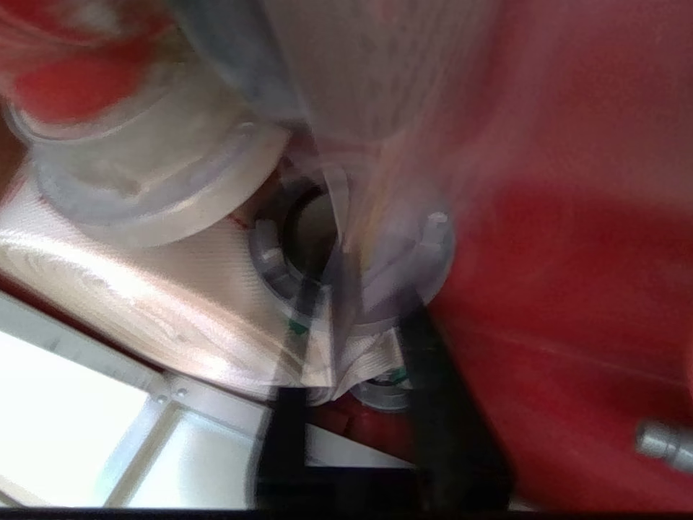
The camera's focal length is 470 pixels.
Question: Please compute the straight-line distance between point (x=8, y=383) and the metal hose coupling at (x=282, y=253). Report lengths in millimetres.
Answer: about 539 mm

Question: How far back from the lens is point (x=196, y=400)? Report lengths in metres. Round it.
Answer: about 0.43 m

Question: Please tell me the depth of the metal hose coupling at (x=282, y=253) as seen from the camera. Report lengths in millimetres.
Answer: about 236 mm

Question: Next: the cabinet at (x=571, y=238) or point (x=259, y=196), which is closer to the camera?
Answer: point (x=259, y=196)

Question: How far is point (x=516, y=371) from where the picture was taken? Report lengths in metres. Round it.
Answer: about 0.46 m

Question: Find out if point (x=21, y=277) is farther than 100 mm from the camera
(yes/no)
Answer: yes

